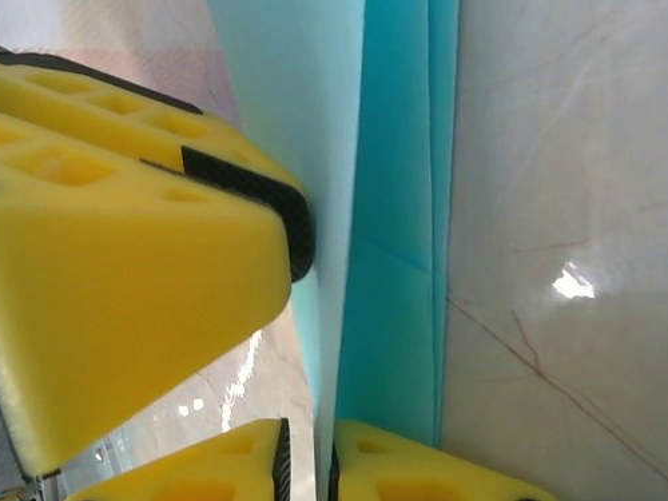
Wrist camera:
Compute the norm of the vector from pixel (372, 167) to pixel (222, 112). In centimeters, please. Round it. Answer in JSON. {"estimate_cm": 6}
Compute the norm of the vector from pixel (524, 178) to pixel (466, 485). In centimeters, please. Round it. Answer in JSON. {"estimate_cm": 4}
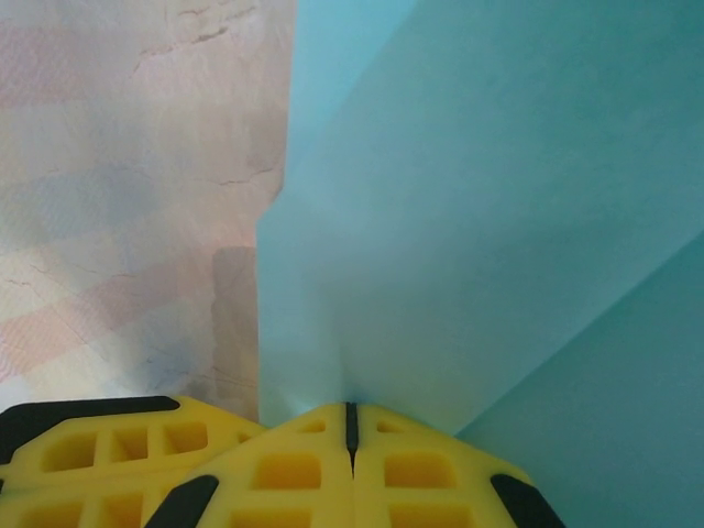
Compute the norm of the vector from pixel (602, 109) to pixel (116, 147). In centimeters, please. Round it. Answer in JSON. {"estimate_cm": 11}
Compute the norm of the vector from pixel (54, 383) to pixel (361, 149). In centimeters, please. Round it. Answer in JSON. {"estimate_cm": 24}
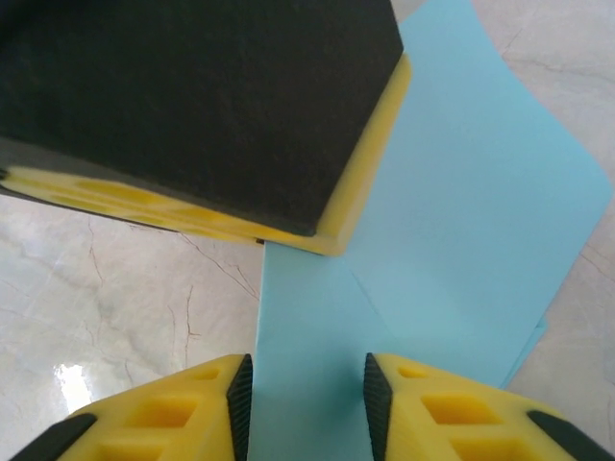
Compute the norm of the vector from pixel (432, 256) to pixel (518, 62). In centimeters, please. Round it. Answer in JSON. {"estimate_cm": 11}
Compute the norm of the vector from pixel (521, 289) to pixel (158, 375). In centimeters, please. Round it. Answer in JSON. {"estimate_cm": 12}
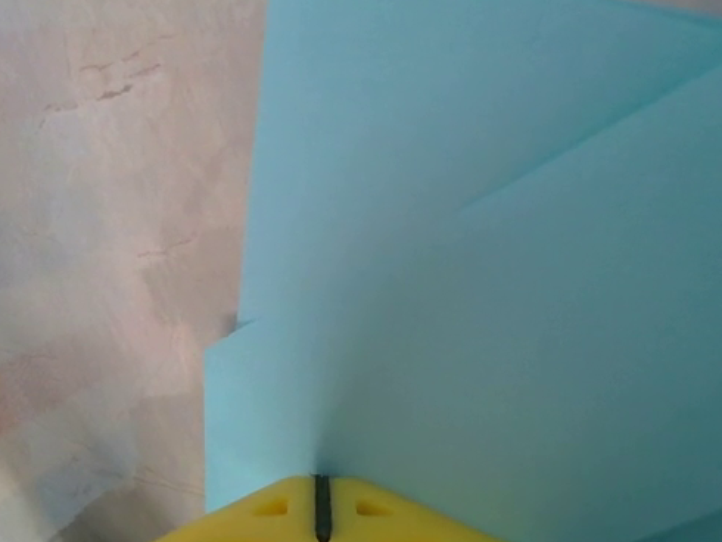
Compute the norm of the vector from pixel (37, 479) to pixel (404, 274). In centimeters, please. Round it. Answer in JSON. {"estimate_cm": 17}
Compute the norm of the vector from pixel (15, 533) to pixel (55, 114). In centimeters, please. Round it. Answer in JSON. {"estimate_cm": 20}
